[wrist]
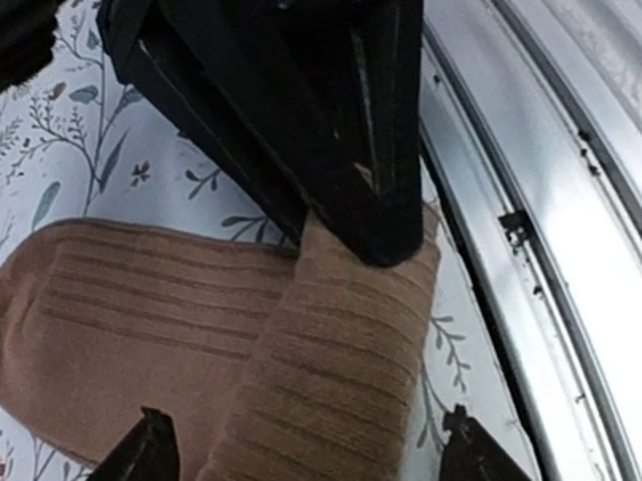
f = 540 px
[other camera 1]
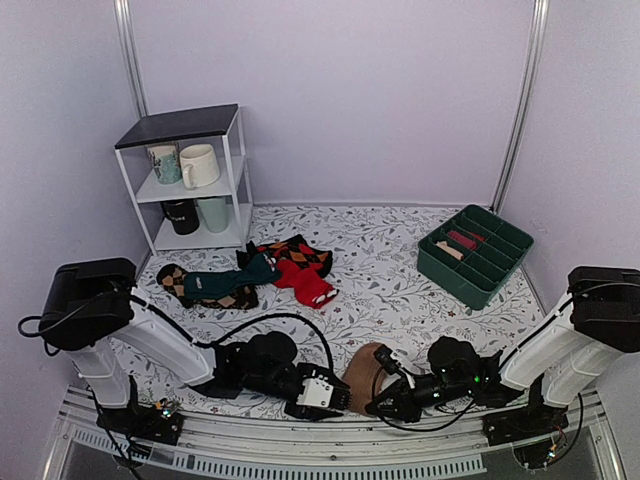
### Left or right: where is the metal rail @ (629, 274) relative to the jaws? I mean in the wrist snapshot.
right

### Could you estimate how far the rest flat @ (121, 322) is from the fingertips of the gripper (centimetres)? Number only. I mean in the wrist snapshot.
9.2

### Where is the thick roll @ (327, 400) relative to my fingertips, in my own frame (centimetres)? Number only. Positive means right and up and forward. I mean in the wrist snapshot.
0.4, 0.0, 1.1

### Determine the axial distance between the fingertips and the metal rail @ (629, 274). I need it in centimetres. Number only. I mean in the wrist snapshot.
3.4

